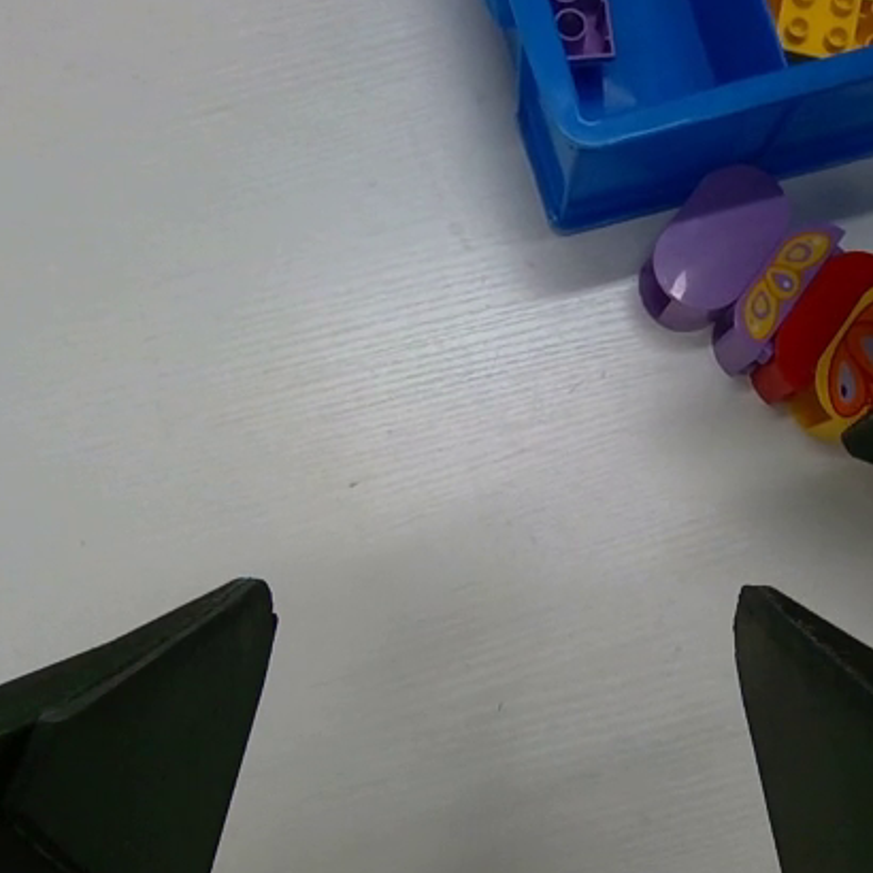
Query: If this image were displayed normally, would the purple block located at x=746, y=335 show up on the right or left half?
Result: Right.
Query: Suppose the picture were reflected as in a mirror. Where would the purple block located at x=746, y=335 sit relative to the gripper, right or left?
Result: Left.
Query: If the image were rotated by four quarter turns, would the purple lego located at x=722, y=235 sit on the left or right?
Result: Right.
